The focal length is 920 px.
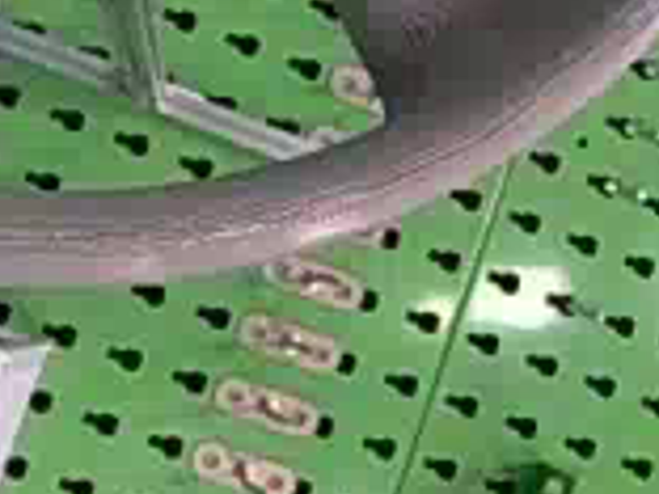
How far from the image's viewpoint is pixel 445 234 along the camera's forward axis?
27.60 inches

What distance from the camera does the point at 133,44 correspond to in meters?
0.499

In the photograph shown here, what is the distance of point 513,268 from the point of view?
70.6 cm

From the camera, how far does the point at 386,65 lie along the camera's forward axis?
0.556 feet

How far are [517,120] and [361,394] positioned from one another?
1.815 feet

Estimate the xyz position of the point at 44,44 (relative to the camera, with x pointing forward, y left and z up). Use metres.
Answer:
(0.651, 0.203, 0.144)

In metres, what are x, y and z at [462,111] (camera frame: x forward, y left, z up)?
(0.146, -0.021, 0.021)

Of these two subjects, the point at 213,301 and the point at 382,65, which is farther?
the point at 213,301

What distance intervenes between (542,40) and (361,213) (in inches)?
1.79

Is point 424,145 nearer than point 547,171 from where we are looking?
Yes

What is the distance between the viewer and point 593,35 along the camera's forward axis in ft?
0.489

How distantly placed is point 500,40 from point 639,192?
606 millimetres

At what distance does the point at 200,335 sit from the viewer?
67.0 cm

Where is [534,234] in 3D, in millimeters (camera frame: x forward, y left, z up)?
(710, -159, 9)

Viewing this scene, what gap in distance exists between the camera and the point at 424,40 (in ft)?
0.542

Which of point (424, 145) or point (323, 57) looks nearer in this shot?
point (424, 145)

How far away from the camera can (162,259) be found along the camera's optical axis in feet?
0.426

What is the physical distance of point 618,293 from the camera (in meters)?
0.716

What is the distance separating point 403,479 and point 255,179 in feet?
1.907

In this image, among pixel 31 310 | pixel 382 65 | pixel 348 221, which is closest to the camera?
pixel 348 221

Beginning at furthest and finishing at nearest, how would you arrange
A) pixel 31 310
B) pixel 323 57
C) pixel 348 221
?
pixel 323 57, pixel 31 310, pixel 348 221

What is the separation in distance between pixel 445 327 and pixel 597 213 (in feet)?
0.498

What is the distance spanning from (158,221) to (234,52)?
0.580 m
